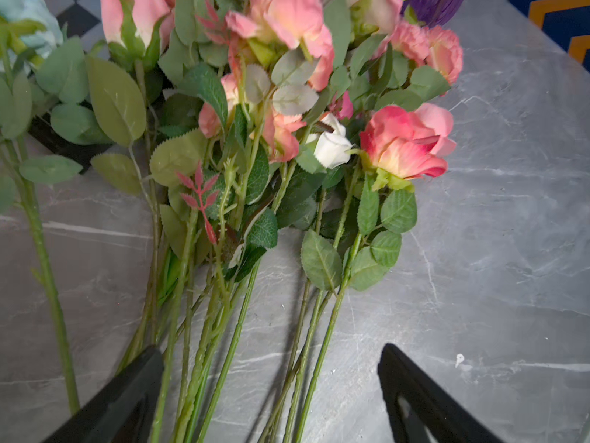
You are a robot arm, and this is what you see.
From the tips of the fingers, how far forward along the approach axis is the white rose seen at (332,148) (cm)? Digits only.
15.5
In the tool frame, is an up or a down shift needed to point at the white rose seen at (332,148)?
up
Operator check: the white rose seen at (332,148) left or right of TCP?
right
